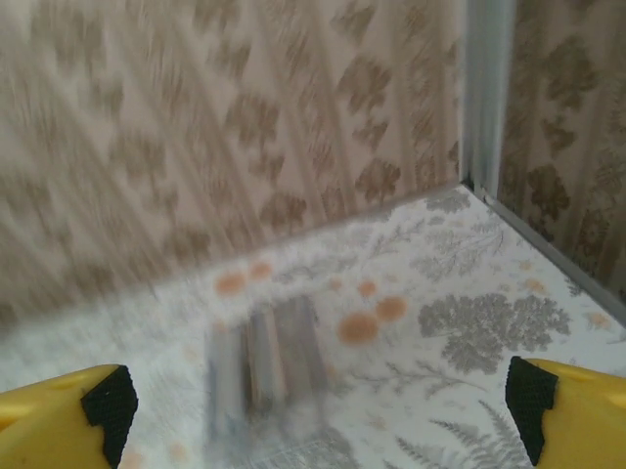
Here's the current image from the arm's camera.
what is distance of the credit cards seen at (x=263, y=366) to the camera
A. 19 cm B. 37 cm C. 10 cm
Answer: B. 37 cm
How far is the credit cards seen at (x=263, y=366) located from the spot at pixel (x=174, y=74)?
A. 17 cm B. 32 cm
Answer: B. 32 cm
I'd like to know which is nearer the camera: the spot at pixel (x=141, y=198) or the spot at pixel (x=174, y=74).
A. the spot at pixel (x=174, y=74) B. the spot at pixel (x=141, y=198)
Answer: A. the spot at pixel (x=174, y=74)
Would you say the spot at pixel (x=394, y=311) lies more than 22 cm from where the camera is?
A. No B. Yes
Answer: B. Yes
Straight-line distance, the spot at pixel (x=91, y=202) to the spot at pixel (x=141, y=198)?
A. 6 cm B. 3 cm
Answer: A. 6 cm
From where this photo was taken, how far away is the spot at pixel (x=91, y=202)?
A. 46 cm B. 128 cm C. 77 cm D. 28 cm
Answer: A. 46 cm
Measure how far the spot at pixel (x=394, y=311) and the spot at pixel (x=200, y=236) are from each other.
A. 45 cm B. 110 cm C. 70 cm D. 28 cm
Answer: D. 28 cm
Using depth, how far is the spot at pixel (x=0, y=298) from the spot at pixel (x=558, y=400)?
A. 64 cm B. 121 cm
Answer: A. 64 cm
